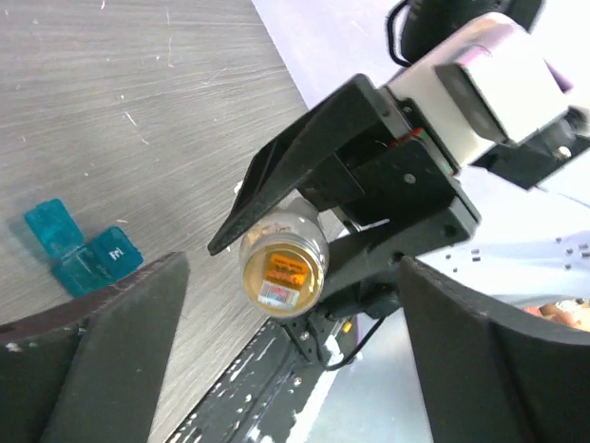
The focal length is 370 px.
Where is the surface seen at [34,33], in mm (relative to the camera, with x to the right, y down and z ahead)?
(-233, -168, 331)

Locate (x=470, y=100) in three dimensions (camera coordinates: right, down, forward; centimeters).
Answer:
(7.4, -5.1, 15.6)

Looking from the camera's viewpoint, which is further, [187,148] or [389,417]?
[389,417]

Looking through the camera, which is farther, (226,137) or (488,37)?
(226,137)

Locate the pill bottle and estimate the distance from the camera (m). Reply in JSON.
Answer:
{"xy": [284, 263], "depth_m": 0.173}

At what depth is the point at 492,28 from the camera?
14.2 centimetres

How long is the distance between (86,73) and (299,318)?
35.4cm

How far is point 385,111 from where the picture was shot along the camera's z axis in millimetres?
174

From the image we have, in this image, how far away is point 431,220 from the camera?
0.19 metres

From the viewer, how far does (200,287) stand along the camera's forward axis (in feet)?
1.25

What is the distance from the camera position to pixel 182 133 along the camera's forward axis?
0.43 meters

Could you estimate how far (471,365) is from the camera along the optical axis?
3.48 inches

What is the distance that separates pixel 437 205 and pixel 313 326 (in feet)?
1.05

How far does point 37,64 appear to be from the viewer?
12.75 inches

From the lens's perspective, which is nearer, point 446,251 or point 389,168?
point 389,168

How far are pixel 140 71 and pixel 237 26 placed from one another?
252 millimetres

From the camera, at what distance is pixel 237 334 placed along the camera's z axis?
1.303 feet

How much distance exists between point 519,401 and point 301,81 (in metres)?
0.70
